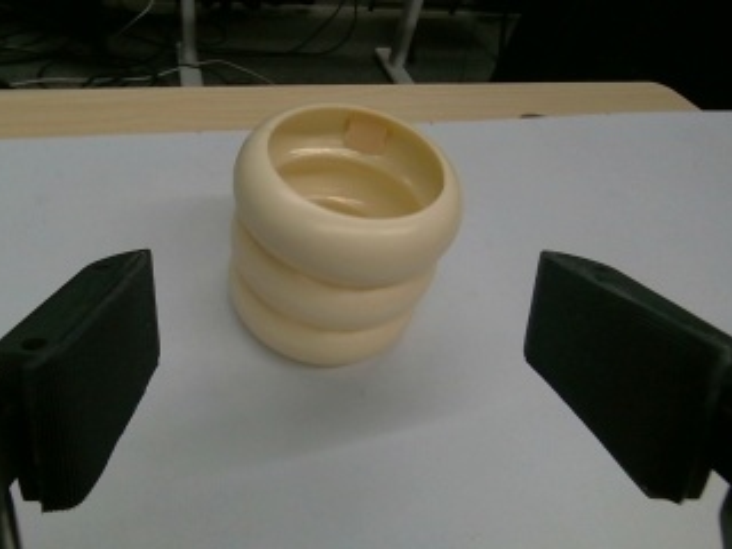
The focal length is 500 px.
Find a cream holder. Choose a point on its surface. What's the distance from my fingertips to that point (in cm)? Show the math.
Where the fingertips would meet: pixel (356, 303), depth ≈ 11.2 cm
Cream holder: pixel (346, 186), depth ≈ 27.0 cm
Ahead = object depth - fingertip depth = 27.0 - 11.2 = 15.8 cm
Right of the fingertips ≈ 1.0 cm
Down from the fingertips ≈ -5.4 cm
Total distance = √(ahead² + right² + down²) = √(15.8² + 1.0² + (-5.4)²) = 16.7 cm
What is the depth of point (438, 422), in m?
0.245
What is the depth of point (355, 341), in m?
0.240
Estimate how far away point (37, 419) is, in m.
0.065
